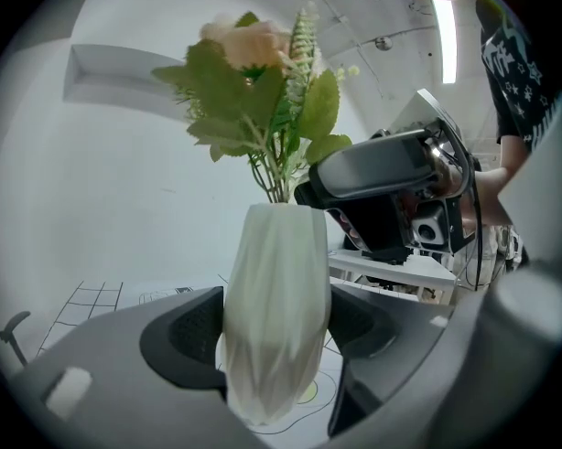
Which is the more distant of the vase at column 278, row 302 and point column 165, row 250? Point column 165, row 250.
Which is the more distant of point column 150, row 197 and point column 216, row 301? Point column 150, row 197.
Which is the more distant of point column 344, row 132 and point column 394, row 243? Point column 344, row 132.
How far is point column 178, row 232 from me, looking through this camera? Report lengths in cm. 44.2 centimetres.
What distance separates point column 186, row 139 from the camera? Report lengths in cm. 42.3 centimetres.
